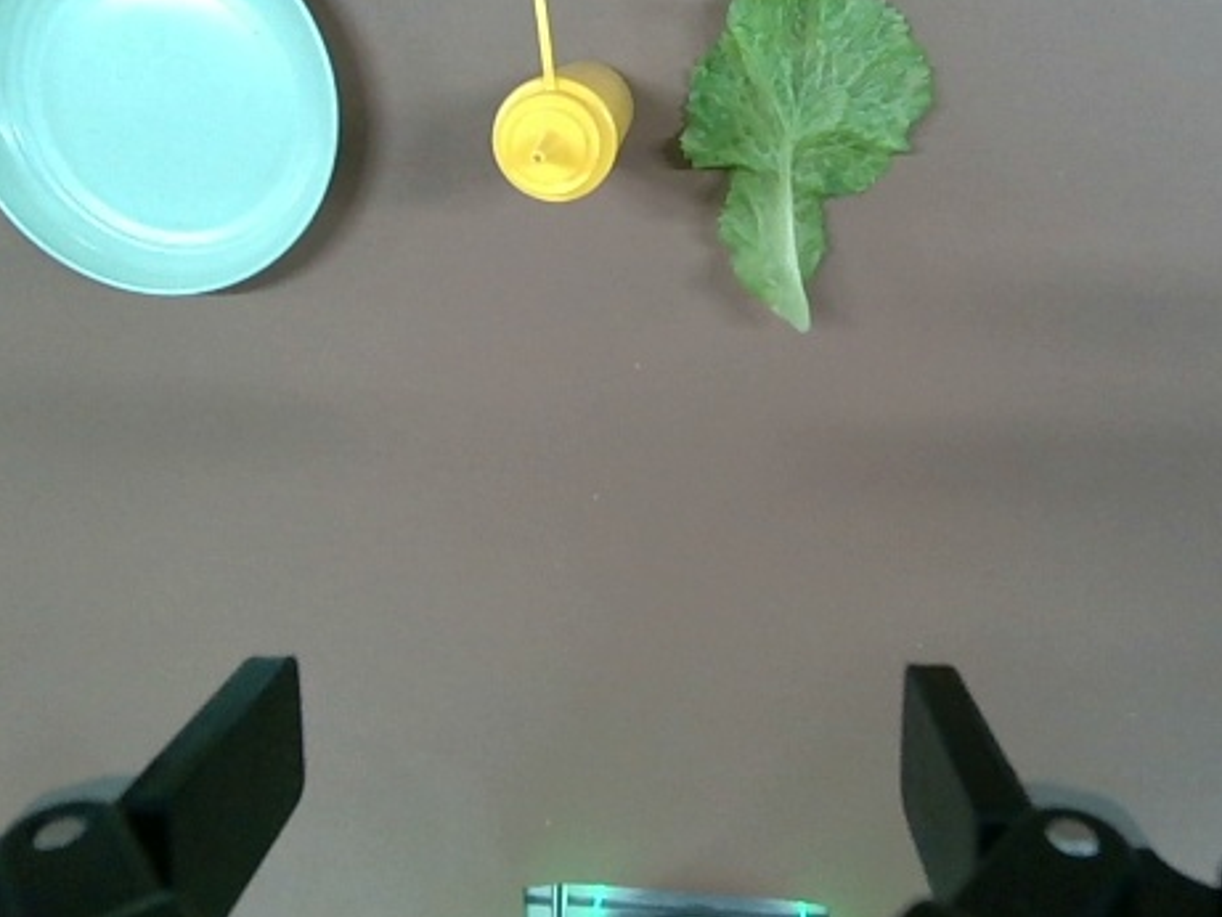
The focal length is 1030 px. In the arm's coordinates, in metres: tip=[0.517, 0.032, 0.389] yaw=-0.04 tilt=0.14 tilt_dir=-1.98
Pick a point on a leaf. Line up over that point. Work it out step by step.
Leaf: at (812, 91)
Going straight down, the gripper lands at: (689, 244)
Offset right in the picture ≈ 0.063 m
Offset up in the picture ≈ 0.080 m
Picture right, in the arm's axes = (cos(yaw), sin(yaw)) = (cos(-0.04), sin(-0.04)) = (0.999, -0.040)
Picture up, in the arm's axes = (-sin(yaw), cos(yaw)) = (0.040, 0.999)
Move = offset right * picture right + offset up * picture up = 0.063 * (0.999, -0.040) + 0.080 * (0.040, 0.999) = (0.066, 0.077) m
New position = tip + move = (0.517, 0.032) + (0.066, 0.077) = (0.583, 0.109) m
Distance to move = sqrt(0.066^2 + 0.077^2) = 0.101 m
Lined up to begin with (within 0.02 m)? 0.101 >= 0.02, so no
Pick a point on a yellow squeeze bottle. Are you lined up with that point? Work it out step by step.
Yellow squeeze bottle: at (557, 131)
Going straight down, the gripper lands at: (689, 244)
Offset right in the picture ≈ -0.042 m
Offset up in the picture ≈ 0.071 m
Picture right, in the arm's axes = (cos(yaw), sin(yaw)) = (cos(-0.04), sin(-0.04)) = (0.999, -0.040)
Picture up, in the arm's axes = (-sin(yaw), cos(yaw)) = (0.040, 0.999)
Move = offset right * picture right + offset up * picture up = -0.042 * (0.999, -0.040) + 0.071 * (0.040, 0.999) = (-0.039, 0.073) m
New position = tip + move = (0.517, 0.032) + (-0.039, 0.073) = (0.478, 0.105) m
Distance to move = sqrt((-0.039)^2 + 0.073^2) = 0.083 m
Lined up (within 0.02 m)? 0.083 >= 0.02, so no
